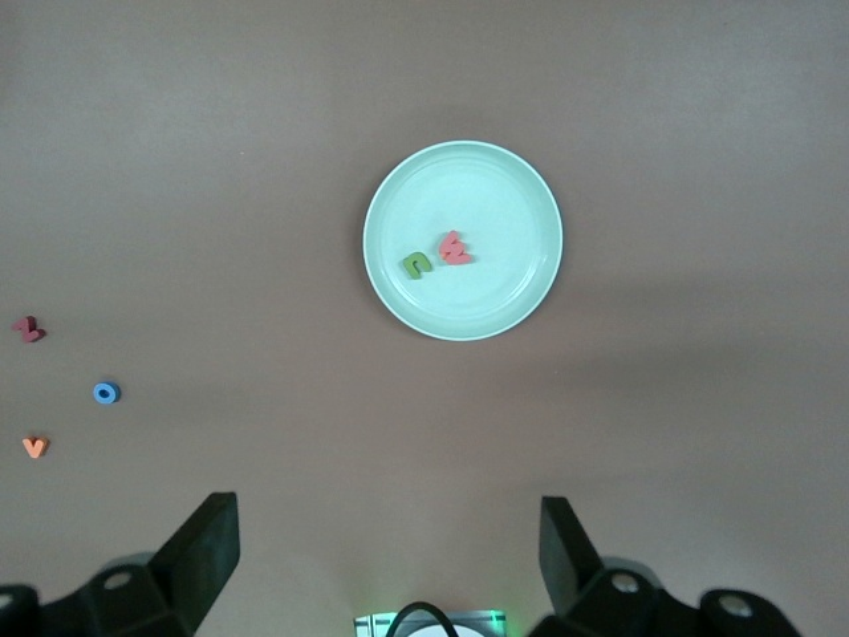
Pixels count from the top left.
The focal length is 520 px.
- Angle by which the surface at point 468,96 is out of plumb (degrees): 90
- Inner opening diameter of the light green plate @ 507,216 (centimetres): 18.8
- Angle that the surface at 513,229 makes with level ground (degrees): 3
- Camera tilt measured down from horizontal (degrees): 75
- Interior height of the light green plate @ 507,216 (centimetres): 2.0
